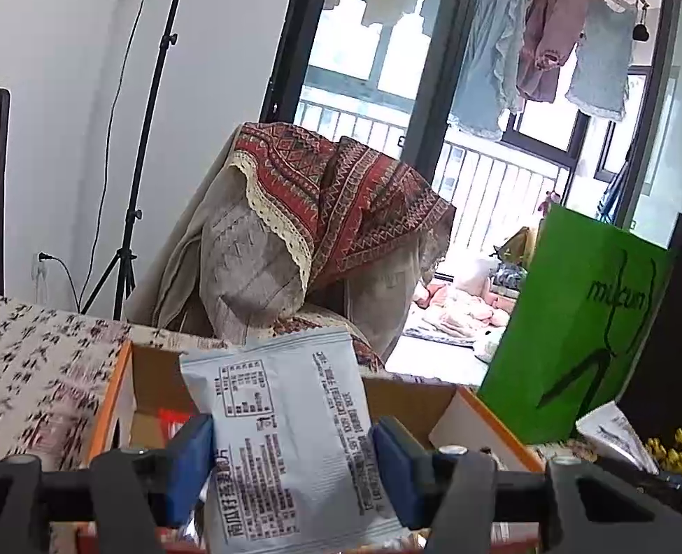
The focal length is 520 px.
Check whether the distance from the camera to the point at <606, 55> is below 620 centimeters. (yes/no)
yes

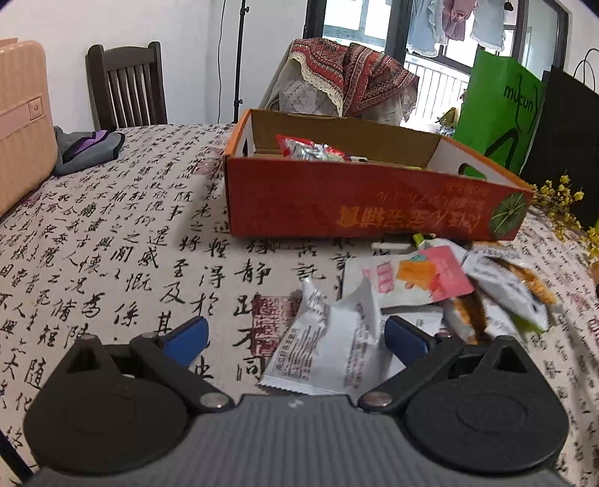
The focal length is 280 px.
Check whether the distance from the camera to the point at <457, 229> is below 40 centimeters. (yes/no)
yes

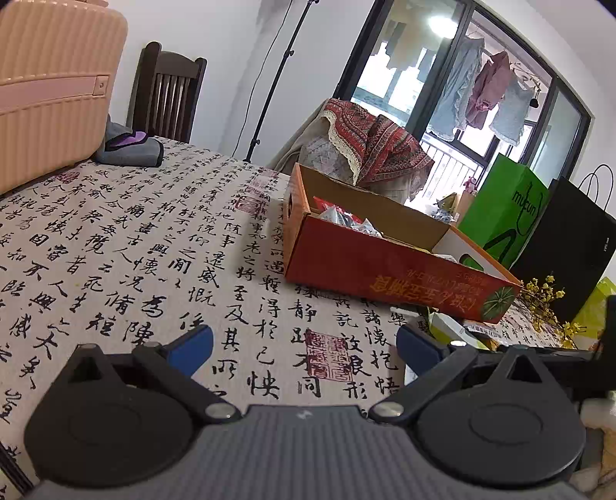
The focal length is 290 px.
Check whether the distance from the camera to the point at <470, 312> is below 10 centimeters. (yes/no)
no

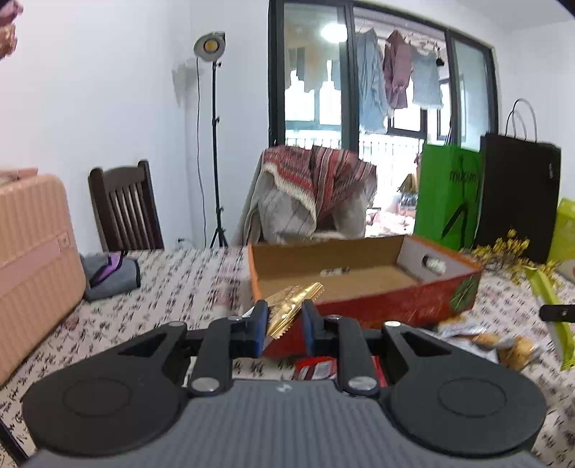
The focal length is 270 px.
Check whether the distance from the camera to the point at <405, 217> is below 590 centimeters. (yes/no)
yes

